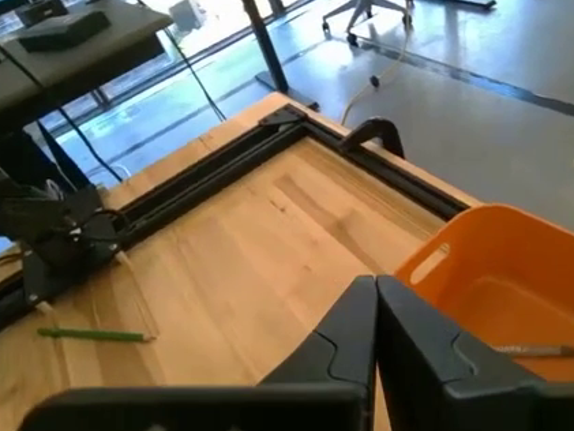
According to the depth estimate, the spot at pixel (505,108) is 1.9 metres from the camera.
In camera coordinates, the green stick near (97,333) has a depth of 0.5 metres.
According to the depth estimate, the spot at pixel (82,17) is 0.9 metres from the camera.
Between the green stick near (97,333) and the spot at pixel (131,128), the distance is 2.8 metres.
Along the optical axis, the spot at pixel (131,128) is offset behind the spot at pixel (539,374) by 2.8 metres.
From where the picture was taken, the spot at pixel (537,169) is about 1.6 metres away.
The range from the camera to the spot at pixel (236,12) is 3.5 metres.
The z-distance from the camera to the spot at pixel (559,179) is 1.5 metres.
